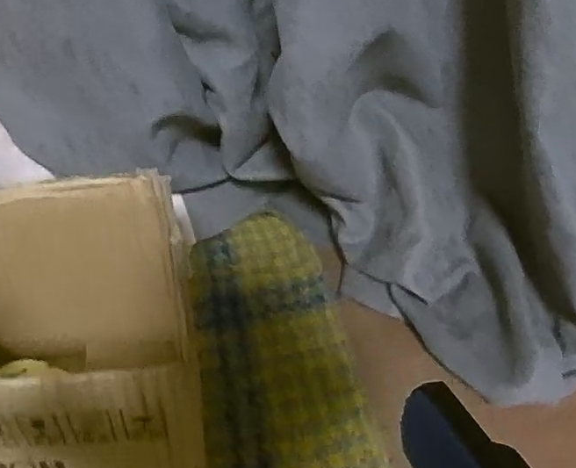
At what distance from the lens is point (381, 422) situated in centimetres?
35.4

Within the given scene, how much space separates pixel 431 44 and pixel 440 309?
199 mm

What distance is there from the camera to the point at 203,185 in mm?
472

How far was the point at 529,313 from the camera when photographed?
361mm

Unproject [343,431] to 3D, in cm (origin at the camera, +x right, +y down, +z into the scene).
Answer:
(4.0, 12.8, 33.9)

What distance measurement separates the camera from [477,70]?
40.9 centimetres

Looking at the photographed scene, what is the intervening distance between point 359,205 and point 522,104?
0.597 feet

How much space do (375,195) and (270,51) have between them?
144 millimetres

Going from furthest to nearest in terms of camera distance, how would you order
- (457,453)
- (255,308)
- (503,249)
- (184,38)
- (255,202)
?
1. (255,202)
2. (255,308)
3. (503,249)
4. (184,38)
5. (457,453)

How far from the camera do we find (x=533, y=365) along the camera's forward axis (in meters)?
0.337

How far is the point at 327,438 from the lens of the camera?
0.335 m

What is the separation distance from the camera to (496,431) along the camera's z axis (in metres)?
0.347

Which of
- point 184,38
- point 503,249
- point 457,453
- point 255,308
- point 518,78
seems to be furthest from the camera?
point 255,308

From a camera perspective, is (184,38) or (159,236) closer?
(159,236)

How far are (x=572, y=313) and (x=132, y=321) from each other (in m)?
0.312

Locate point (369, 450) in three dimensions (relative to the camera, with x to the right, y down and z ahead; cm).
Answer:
(5.7, 13.7, 32.8)

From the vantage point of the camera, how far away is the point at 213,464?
1.029 feet

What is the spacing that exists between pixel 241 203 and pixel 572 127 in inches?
12.19

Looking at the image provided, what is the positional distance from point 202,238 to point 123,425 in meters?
0.312

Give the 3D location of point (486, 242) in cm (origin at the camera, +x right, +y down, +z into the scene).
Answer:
(16.0, 0.7, 41.3)

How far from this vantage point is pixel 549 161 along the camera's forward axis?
306mm
